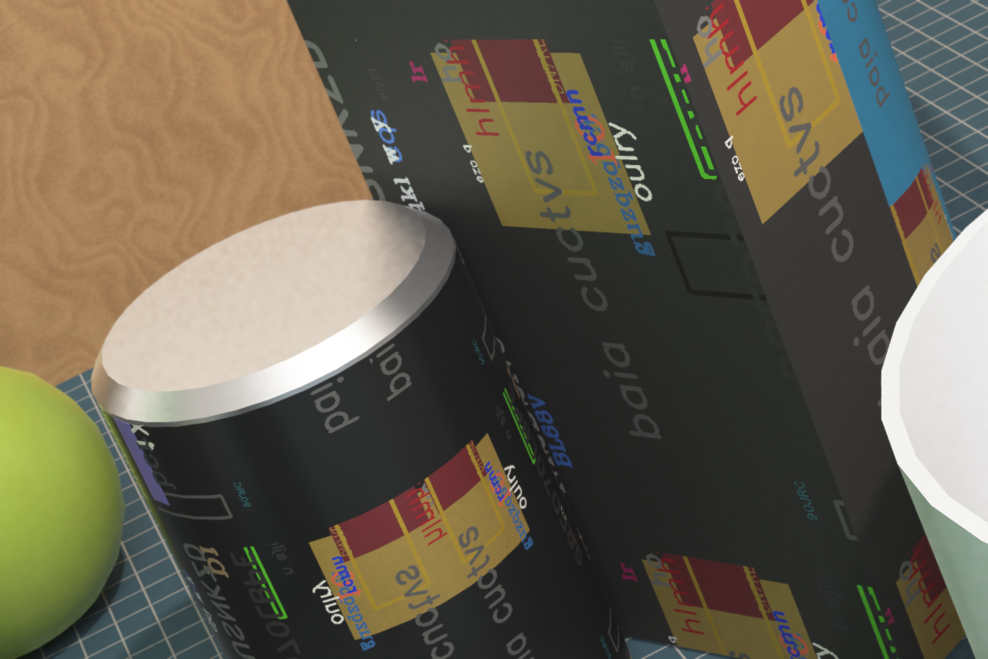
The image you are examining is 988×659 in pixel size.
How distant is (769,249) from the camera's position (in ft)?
1.716

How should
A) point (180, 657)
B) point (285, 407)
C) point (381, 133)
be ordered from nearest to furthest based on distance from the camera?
point (285, 407)
point (381, 133)
point (180, 657)

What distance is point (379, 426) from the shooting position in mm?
533

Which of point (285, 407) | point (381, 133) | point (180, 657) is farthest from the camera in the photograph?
point (180, 657)

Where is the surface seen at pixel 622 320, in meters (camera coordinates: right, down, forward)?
(0.024, -0.002, 0.554)

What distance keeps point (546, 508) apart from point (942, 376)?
0.100 meters

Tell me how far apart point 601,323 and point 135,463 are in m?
0.091

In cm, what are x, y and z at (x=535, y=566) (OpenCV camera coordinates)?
(0.8, 4.5, 56.1)

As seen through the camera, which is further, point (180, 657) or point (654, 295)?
point (180, 657)

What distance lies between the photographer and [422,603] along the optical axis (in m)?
0.547

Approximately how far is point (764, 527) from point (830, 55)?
9.3 cm

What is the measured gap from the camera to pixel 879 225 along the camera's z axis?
54.4 cm

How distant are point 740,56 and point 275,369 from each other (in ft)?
0.325

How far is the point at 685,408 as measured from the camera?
55.7cm

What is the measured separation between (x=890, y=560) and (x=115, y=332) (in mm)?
153

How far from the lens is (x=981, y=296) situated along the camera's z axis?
1.662ft

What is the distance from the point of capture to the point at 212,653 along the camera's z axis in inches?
26.52

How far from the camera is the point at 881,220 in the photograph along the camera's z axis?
21.45 inches

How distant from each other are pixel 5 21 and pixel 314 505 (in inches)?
25.24

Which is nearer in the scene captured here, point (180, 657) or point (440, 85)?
point (440, 85)

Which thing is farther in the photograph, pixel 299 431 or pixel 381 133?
pixel 381 133

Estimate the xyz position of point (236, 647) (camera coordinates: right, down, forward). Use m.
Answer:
(-0.049, 0.061, 0.564)

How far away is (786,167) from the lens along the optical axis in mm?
525
